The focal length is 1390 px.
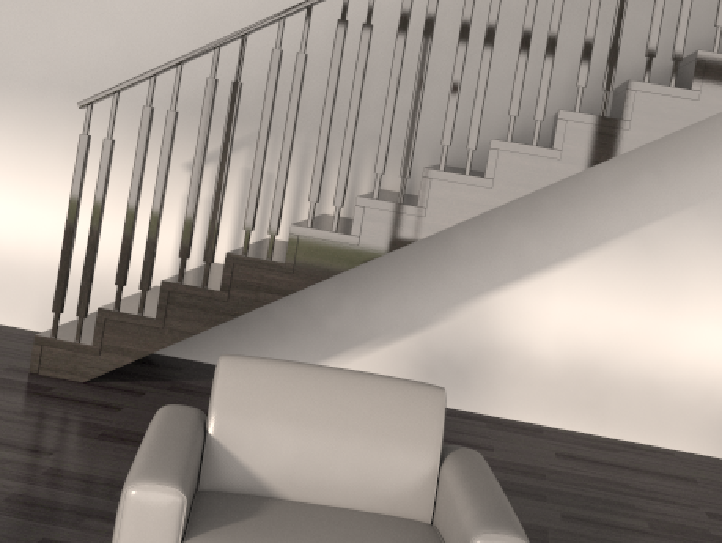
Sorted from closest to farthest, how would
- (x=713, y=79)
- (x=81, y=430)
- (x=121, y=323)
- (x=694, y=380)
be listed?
(x=81, y=430) → (x=713, y=79) → (x=121, y=323) → (x=694, y=380)

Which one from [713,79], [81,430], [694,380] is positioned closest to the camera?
[81,430]

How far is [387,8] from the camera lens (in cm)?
715

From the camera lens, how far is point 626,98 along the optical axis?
6.07 meters

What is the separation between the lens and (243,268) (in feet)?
20.9

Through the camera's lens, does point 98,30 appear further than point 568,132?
Yes

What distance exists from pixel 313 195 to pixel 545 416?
186 cm

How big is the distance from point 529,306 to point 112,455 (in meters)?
2.64

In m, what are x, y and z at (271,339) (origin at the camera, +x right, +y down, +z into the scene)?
(-0.47, 0.35, 7.38)

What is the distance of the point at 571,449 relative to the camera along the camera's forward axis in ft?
22.3

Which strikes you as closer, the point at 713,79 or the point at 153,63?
the point at 713,79

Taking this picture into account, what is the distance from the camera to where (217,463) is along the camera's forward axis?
3769mm

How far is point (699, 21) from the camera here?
697 cm

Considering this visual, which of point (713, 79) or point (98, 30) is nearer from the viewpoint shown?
point (713, 79)

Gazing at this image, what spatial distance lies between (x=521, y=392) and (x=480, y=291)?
1.83ft

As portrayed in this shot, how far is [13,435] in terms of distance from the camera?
5409mm

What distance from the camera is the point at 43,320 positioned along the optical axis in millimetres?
7525

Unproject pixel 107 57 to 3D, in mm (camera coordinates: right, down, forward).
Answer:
(-1346, -1137, 7354)

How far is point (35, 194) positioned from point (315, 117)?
5.15 ft

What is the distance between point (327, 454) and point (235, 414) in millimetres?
271

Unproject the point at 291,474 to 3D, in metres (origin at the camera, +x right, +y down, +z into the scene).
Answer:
(-0.18, 0.54, 3.78)

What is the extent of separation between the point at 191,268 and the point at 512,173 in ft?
6.68

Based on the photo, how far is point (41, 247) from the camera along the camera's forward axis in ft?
24.6
